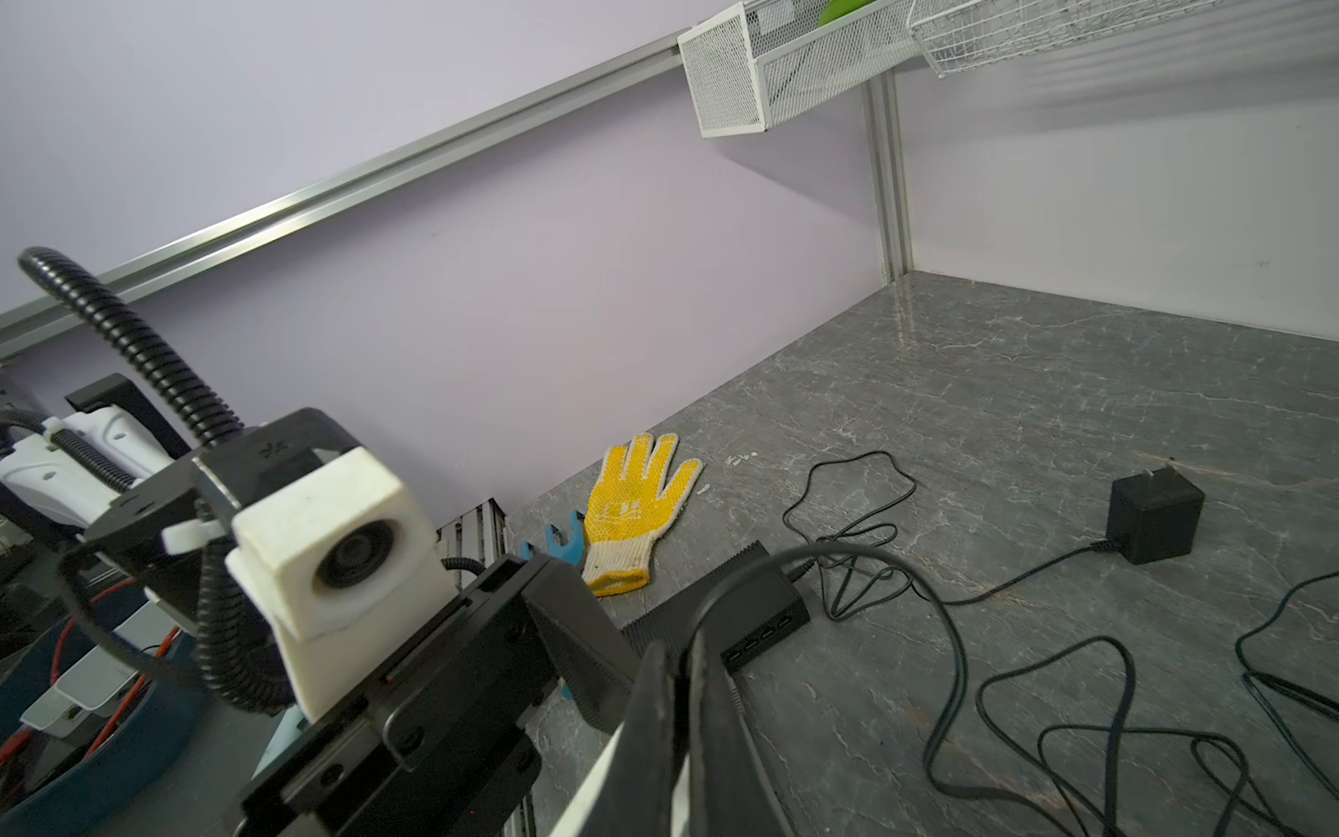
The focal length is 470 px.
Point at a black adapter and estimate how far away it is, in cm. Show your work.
Position in the image: (1155, 498)
Opposite edges: (1145, 471), (1164, 558)
Span in pixels = sqrt((1164 - 1145)**2 + (558 - 471)**2) = 89 px
True span ~ 5.3 cm
Depth = focal length * true span / span in pixels = 470 * 5.3 / 89 = 28.0 cm
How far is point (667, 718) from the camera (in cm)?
7.2
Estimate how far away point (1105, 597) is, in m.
0.296
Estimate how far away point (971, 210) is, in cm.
63.3
